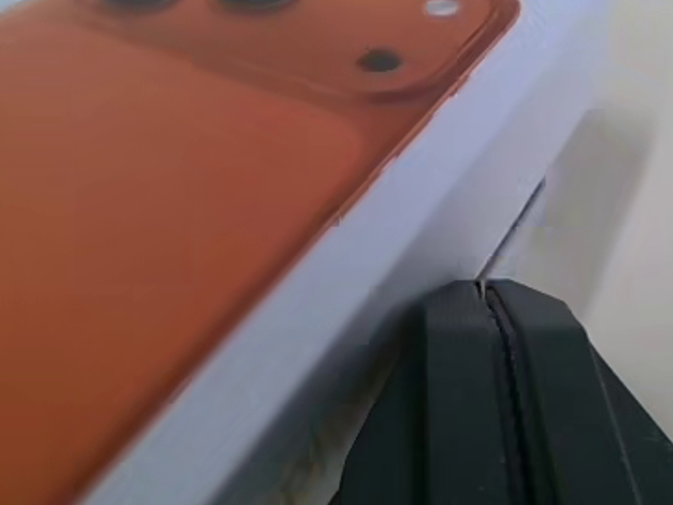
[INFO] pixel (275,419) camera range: 72 mm
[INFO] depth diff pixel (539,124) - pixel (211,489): 45 mm
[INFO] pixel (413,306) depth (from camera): 90 mm
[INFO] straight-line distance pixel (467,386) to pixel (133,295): 37 mm
